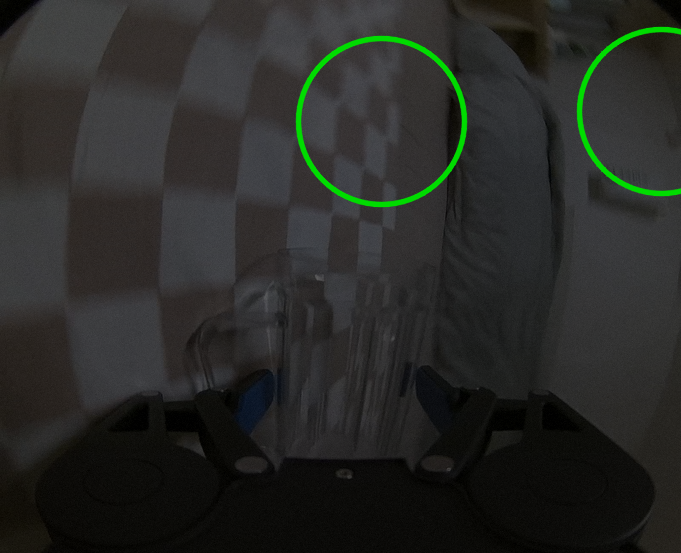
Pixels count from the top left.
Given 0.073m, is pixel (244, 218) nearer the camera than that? No.
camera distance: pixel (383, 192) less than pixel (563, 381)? Yes.
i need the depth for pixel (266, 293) Approximately 0.159m.
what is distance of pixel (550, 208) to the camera Around 0.882m.
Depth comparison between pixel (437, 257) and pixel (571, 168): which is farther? I think pixel (571, 168).
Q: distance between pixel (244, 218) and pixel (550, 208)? About 1.072m.
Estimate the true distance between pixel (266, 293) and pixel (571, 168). Looks like 1.256m.
